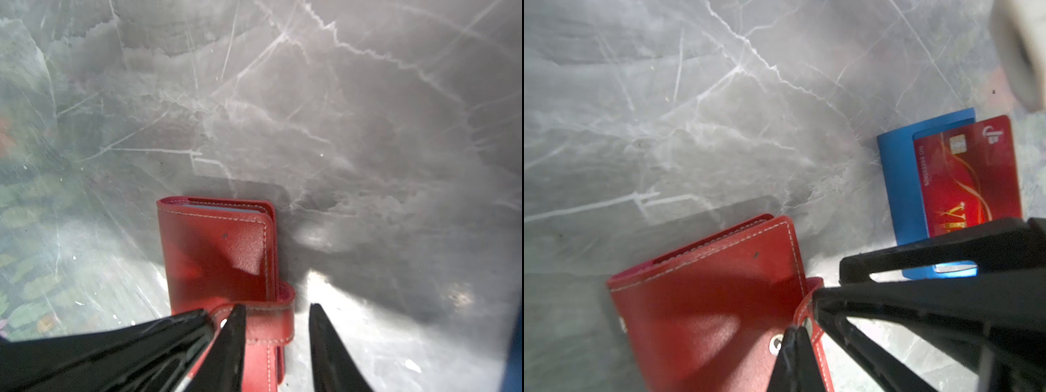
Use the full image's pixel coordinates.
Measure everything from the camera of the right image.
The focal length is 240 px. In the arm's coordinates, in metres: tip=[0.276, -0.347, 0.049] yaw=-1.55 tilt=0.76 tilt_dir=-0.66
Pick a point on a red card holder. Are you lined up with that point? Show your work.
Red card holder: pixel (707, 303)
Going straight down, the gripper lands at: (785, 323)
Gap right in the picture ~ -0.035 m
Gap up in the picture ~ 0.014 m
Picture right, in the arm's axes = (cos(yaw), sin(yaw)) = (cos(-1.55), sin(-1.55)) = (0.021, -1.000)
Picture up, in the arm's axes = (-sin(yaw), cos(yaw)) = (1.000, 0.021)
Move = gap right * picture right + gap up * picture up = -0.035 * (0.021, -1.000) + 0.014 * (1.000, 0.021) = (0.013, 0.035) m
Target = tip + move = (0.276, -0.347) + (0.013, 0.035) = (0.289, -0.312) m
Distance to move = sqrt(0.013**2 + 0.035**2) = 0.037 m
Lined up (within 0.02 m)? 0.037 >= 0.02, so no
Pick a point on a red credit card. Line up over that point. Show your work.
Red credit card: pixel (965, 176)
Going straight down, the gripper lands at: (785, 323)
Gap right in the picture ~ 0.121 m
Gap up in the picture ~ 0.073 m
Picture right, in the arm's axes = (cos(yaw), sin(yaw)) = (cos(-1.55), sin(-1.55)) = (0.021, -1.000)
Picture up, in the arm's axes = (-sin(yaw), cos(yaw)) = (1.000, 0.021)
Move = gap right * picture right + gap up * picture up = 0.121 * (0.021, -1.000) + 0.073 * (1.000, 0.021) = (0.076, -0.119) m
Target = tip + move = (0.276, -0.347) + (0.076, -0.119) = (0.352, -0.466) m
Distance to move = sqrt(0.076**2 + (-0.119)**2) = 0.141 m
Lined up already (within 0.02 m)? 0.141 >= 0.02, so no
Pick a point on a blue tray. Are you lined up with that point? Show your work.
Blue tray: pixel (897, 183)
Going straight down, the gripper lands at: (785, 323)
Gap right in the picture ~ 0.093 m
Gap up in the picture ~ 0.071 m
Picture right, in the arm's axes = (cos(yaw), sin(yaw)) = (cos(-1.55), sin(-1.55)) = (0.021, -1.000)
Picture up, in the arm's axes = (-sin(yaw), cos(yaw)) = (1.000, 0.021)
Move = gap right * picture right + gap up * picture up = 0.093 * (0.021, -1.000) + 0.071 * (1.000, 0.021) = (0.073, -0.092) m
Target = tip + move = (0.276, -0.347) + (0.073, -0.092) = (0.349, -0.439) m
Distance to move = sqrt(0.073**2 + (-0.092)**2) = 0.117 m
Lined up (within 0.02 m)? 0.117 >= 0.02, so no
